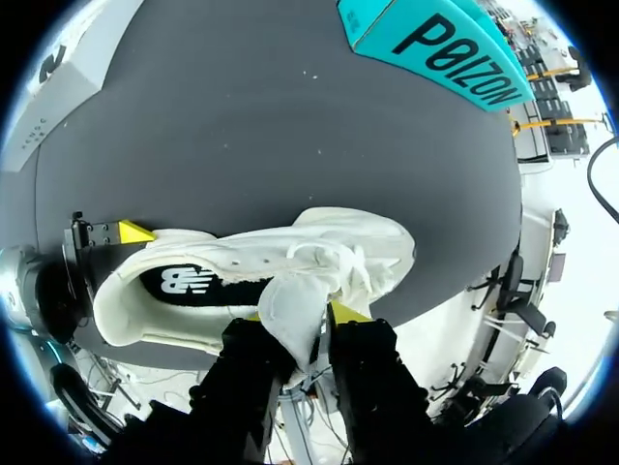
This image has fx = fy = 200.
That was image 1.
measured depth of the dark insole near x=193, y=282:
15.4 cm
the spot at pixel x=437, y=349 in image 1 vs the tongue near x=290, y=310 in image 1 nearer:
The tongue near x=290, y=310 in image 1
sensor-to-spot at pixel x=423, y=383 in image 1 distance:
152.8 cm
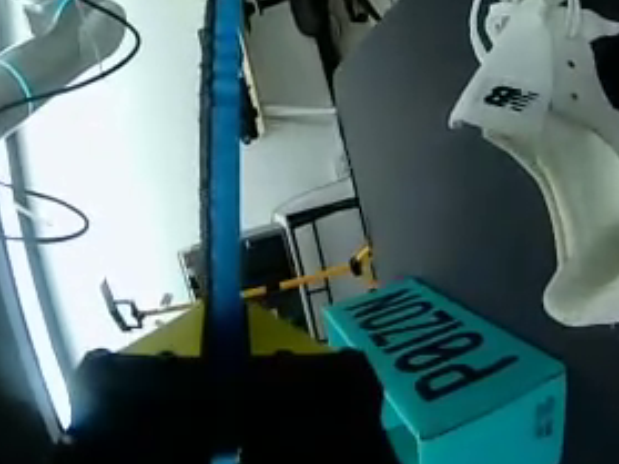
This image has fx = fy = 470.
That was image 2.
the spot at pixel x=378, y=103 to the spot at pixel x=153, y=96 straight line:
269.6 cm
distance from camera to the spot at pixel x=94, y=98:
294.4 cm
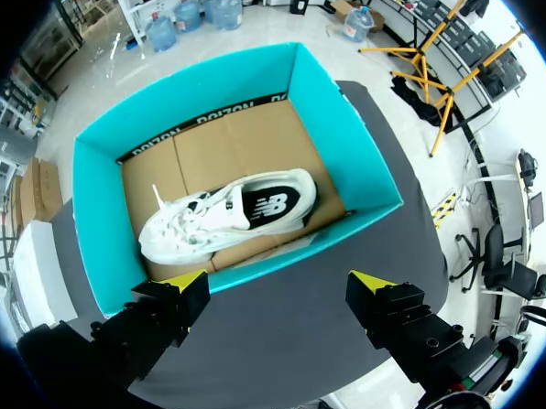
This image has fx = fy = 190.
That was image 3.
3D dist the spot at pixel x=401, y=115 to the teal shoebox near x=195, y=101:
178.2 cm
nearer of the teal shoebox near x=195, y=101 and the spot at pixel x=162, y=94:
The spot at pixel x=162, y=94
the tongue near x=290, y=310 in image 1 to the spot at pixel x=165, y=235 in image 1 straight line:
15.5 cm
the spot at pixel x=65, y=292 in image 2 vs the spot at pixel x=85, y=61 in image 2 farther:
The spot at pixel x=65, y=292 in image 2
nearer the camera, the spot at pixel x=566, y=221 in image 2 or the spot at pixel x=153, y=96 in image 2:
The spot at pixel x=566, y=221 in image 2
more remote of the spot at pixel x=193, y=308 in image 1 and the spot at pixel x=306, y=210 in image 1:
The spot at pixel x=306, y=210 in image 1
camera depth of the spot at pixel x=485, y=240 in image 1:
32.2 cm
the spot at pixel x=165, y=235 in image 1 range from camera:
16.7 cm
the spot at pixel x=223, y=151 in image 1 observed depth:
18.2 cm
